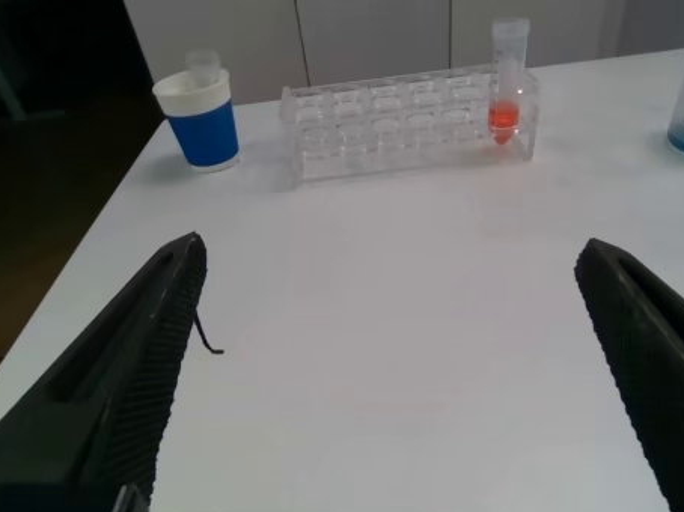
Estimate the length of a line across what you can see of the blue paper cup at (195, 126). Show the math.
Actual size ≈ 10.0 cm
Edge pixels: (189, 76), (202, 170)
Apparent size = √((202 - 189)² + (170 - 76)²) = 95 px
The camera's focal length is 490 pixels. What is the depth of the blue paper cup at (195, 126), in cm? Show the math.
Distance from the camera = focal length × actual size / apparent size = 490 × 10.0 / 95 = 51.6 cm
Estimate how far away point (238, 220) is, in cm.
45.2
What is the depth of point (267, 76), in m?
1.314
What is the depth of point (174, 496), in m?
0.260
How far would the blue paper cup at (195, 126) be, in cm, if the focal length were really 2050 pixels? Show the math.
Distance from the camera = focal length × actual size / apparent size = 2050 × 10.0 / 95 = 215.8 cm
